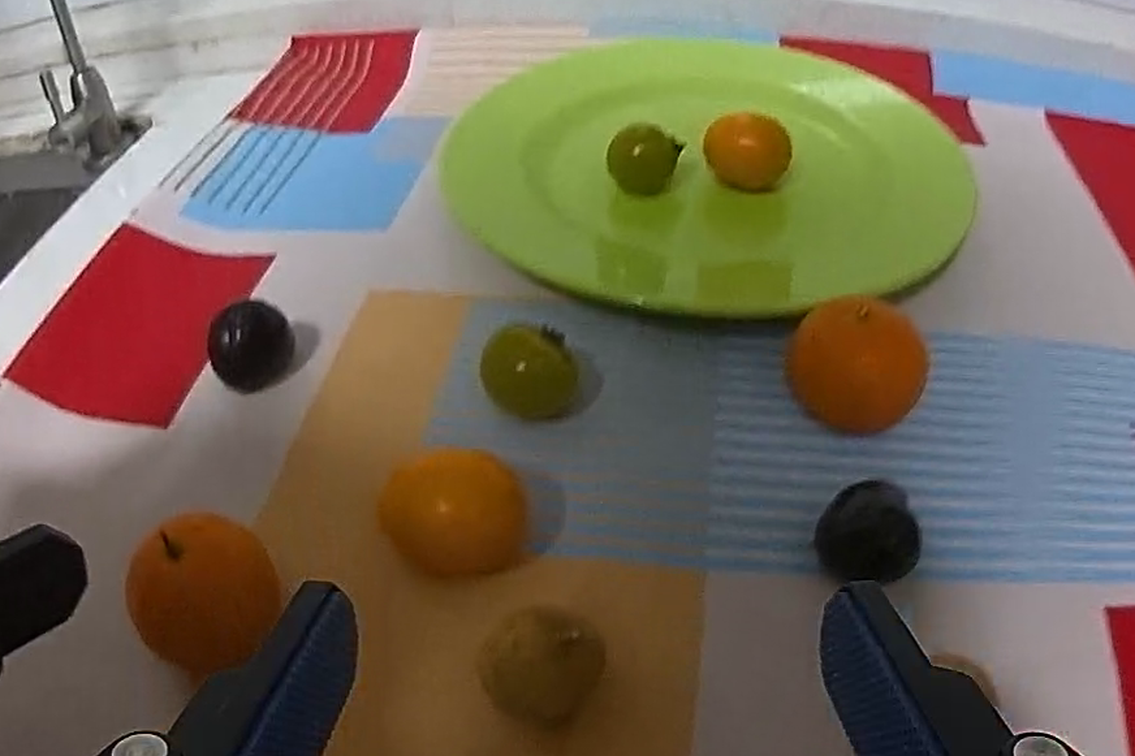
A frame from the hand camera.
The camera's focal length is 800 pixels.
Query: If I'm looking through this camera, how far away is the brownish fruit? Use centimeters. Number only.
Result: 15.9
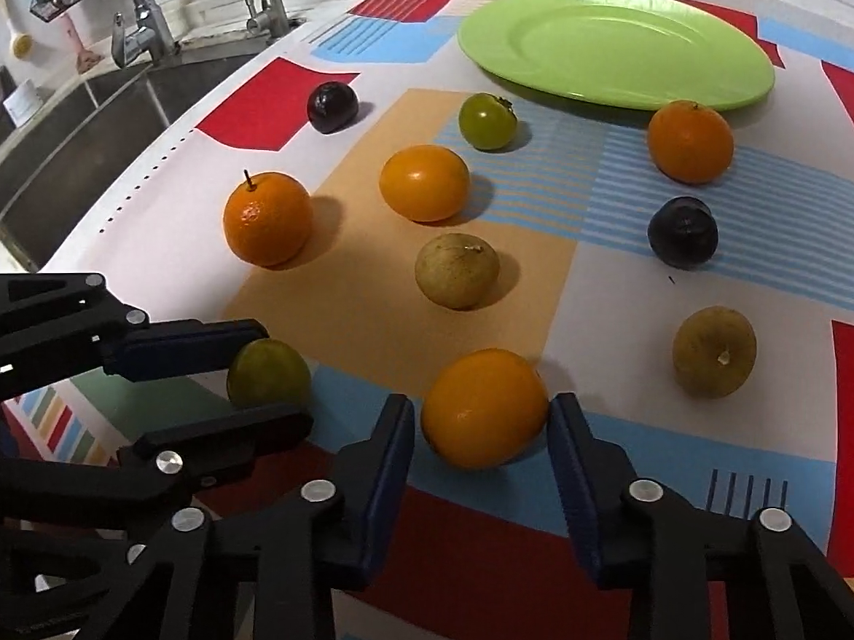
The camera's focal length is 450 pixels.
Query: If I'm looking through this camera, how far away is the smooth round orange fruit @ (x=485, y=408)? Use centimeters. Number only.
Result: 10.7
